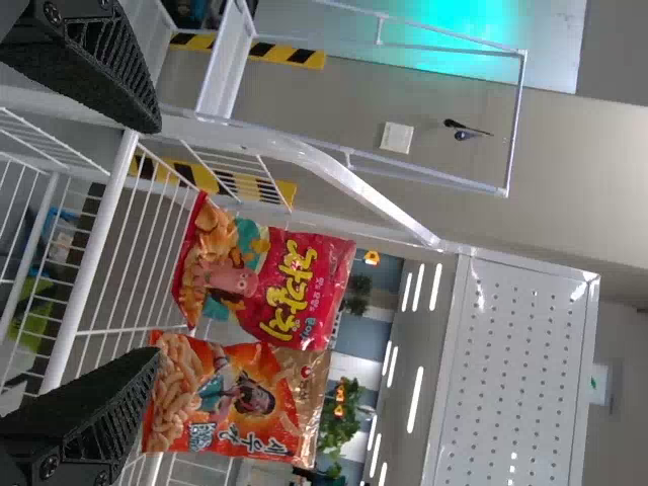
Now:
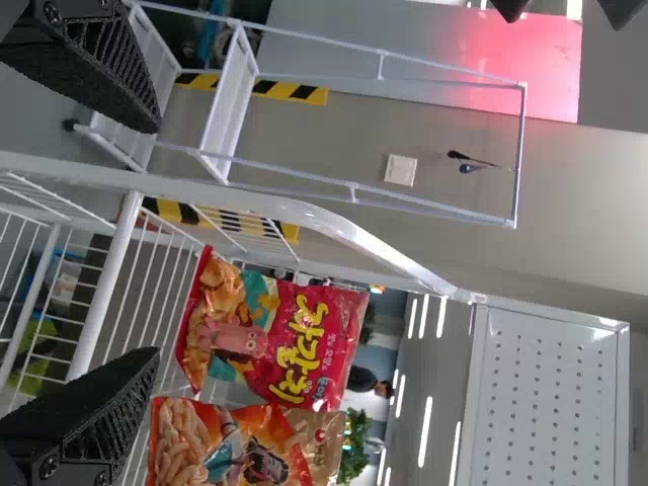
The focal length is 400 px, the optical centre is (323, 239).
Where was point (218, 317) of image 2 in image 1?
[211, 259]
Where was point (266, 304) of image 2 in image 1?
[258, 248]
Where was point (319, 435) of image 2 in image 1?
[305, 372]
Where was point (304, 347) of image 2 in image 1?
[293, 289]
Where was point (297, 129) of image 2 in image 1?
[294, 93]
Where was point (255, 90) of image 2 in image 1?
[252, 53]
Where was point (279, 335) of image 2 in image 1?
[270, 277]
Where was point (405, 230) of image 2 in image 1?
[399, 197]
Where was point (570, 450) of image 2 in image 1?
[537, 388]
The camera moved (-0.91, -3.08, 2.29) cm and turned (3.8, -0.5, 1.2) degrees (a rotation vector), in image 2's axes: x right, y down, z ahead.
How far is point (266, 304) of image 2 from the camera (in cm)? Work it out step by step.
In image 1: (258, 248)
Lens distortion: small
With the camera's turn undone = (258, 248) rotated by (-3.8, 0.5, -1.2) degrees = (262, 276)
Shift in y = 276 - 304 = -28 px
Pixels from centre = 276 - 239 = 37 px
Depth = (focal length * move down - pixels from centre * move ahead) / shift = (400 * (-3.08) - 37 * 2.29) / (-28) = (-1232 - 84.73) / (-28) = -1316.73 / (-28) = 47.0 cm
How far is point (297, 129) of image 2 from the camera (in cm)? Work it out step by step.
In image 1: (294, 93)
Lens distortion: small
With the camera's turn undone = (294, 93) rotated by (-3.8, 0.5, -1.2) degrees = (295, 123)
Shift in y = 123 - 129 = -6 px, too small to triangulate
Depth ~ 174.8 cm
